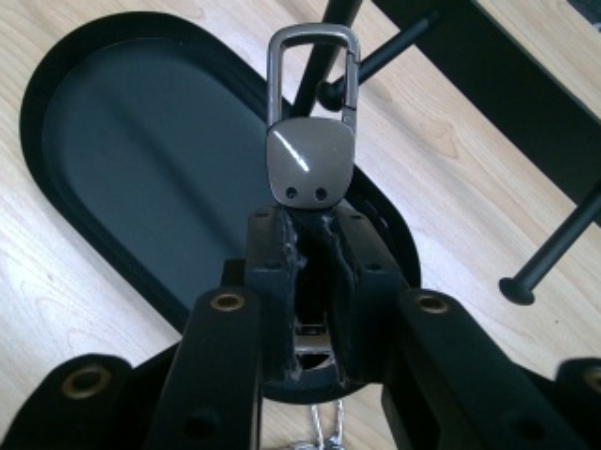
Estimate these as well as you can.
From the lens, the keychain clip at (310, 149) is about 109 millimeters away.
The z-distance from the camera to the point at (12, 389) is 248 millimeters.
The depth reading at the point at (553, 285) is 319 millimeters.
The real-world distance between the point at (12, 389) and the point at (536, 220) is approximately 388 millimeters.
